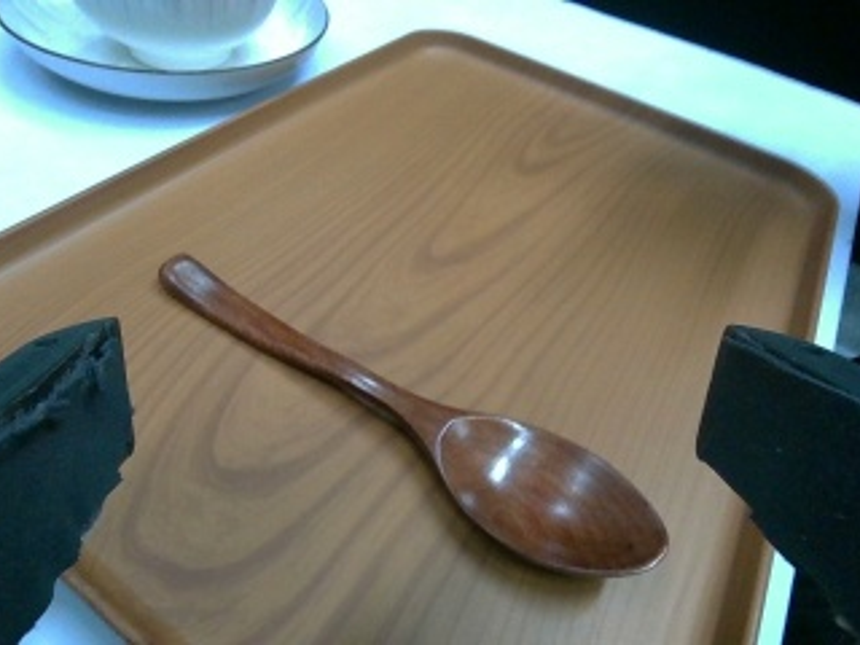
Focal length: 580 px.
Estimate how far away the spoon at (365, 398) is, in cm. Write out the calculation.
Real size: about 17.7 cm
Edges: (164, 286), (657, 560)
Size in pixels = sqrt((657 - 164)^2 + (560 - 286)^2) = 564 px
Distance from the camera = focal length * real size / size in pixels = 580 * 17.7 / 564 = 18.2 cm
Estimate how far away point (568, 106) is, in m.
0.361
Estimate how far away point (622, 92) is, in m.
0.387
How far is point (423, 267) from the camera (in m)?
0.241
